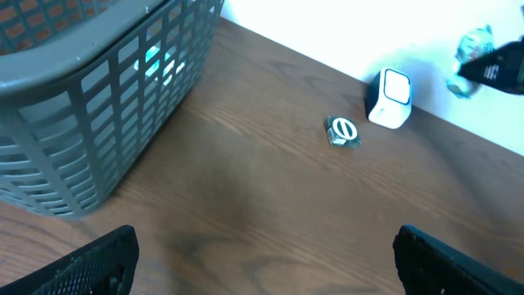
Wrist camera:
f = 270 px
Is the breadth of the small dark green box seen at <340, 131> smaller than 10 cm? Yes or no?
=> yes
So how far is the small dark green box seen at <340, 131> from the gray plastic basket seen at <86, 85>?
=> 45.3 cm
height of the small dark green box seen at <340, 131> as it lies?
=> 2.7 cm
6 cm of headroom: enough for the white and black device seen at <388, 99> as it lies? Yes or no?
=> no
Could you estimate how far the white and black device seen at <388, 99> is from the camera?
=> 60.1 cm
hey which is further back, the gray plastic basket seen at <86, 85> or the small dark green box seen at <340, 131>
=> the small dark green box
